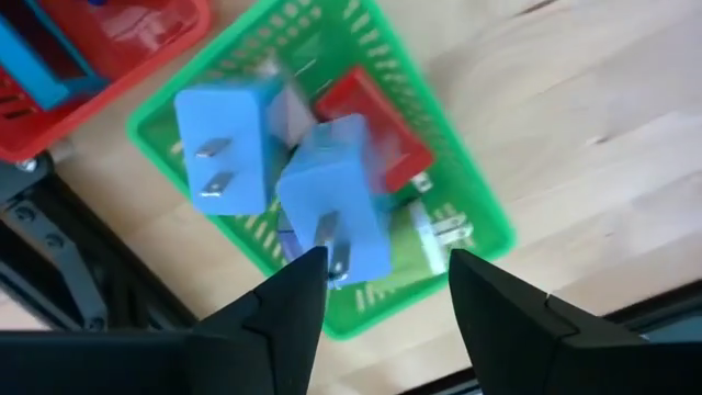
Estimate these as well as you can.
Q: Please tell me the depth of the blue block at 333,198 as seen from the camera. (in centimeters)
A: Roughly 12.5 centimeters.
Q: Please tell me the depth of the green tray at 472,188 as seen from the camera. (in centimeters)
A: Roughly 16.8 centimeters.
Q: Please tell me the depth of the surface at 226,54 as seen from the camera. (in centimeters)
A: Roughly 14.1 centimeters.
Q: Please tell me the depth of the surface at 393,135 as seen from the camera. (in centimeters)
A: Roughly 15.7 centimeters.
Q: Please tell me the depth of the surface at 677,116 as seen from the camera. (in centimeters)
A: Roughly 20.7 centimeters.
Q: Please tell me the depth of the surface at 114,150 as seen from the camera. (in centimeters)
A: Roughly 20.7 centimeters.
